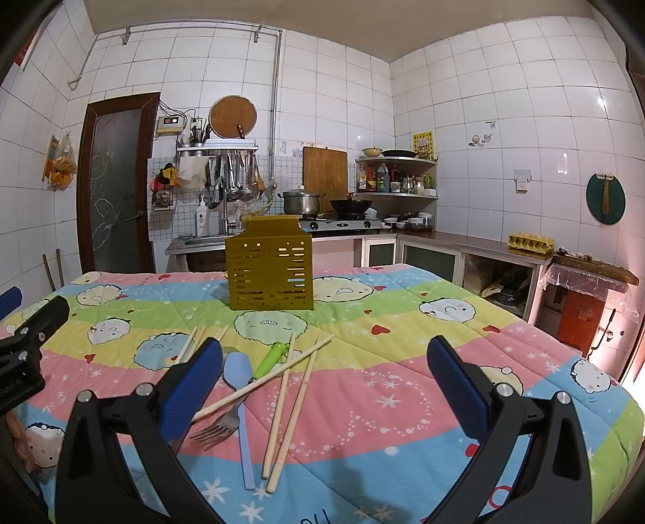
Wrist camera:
does the camera sit more than 22 in from the green handle seen at (271,356)
(1) Yes (2) No
2
Let me know the depth of the pastel cartoon quilt seen at (403,403).
(1) 3.7 in (2) 7.8 in
2
Tell me which of the yellow perforated utensil holder seen at (271,267) and the fork seen at (215,431) sits nearer to the lens.
(1) the fork (2) the yellow perforated utensil holder
1
Along the viewing direction, how far away is the counter seen at (483,246)?
(1) 78.5 in (2) 50.4 in (3) 32.4 in
2
If I'm looking through this camera, how far away is the light blue spoon seen at (241,407)?
(1) 7.7 in (2) 11.8 in (3) 18.2 in
1
farther from camera: point (292,146) than point (111,295)?
(1) No (2) Yes
2
